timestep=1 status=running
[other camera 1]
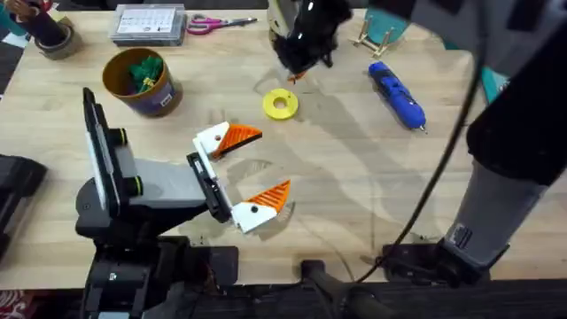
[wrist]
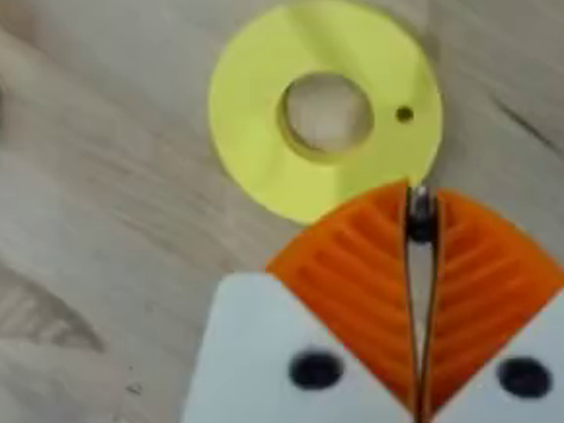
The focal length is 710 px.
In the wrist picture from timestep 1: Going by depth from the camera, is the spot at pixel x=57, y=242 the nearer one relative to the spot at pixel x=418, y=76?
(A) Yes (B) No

B

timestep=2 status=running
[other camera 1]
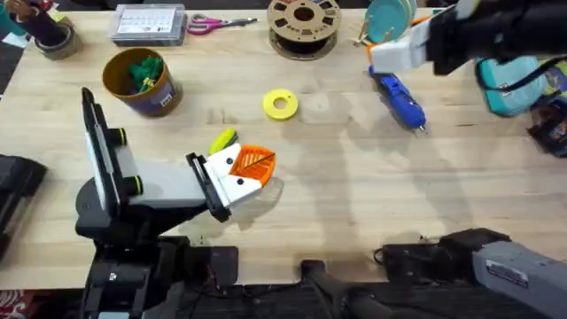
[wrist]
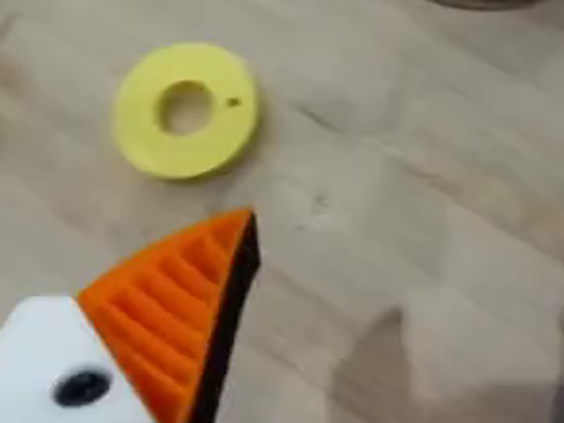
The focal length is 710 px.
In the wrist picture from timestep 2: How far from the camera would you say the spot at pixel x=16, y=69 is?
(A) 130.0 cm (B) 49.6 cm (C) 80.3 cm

B

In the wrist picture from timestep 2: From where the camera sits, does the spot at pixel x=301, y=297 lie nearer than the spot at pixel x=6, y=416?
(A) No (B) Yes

A

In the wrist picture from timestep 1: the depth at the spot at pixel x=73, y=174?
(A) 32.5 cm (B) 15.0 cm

A

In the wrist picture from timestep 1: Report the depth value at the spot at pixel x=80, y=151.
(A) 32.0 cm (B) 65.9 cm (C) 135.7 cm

A

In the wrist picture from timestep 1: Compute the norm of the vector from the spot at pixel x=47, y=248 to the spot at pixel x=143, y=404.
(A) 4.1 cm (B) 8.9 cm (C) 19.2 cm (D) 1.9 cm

B

